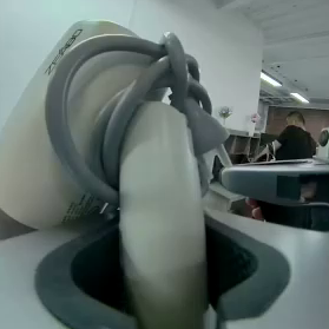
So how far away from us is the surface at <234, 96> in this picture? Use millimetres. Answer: Around 1929 mm
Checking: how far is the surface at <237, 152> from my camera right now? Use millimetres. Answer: Around 1980 mm
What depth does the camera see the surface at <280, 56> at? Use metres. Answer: Around 2.479 m
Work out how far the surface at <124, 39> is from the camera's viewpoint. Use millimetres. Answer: Around 79 mm
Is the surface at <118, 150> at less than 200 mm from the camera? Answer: Yep
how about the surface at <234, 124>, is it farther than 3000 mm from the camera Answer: Nope
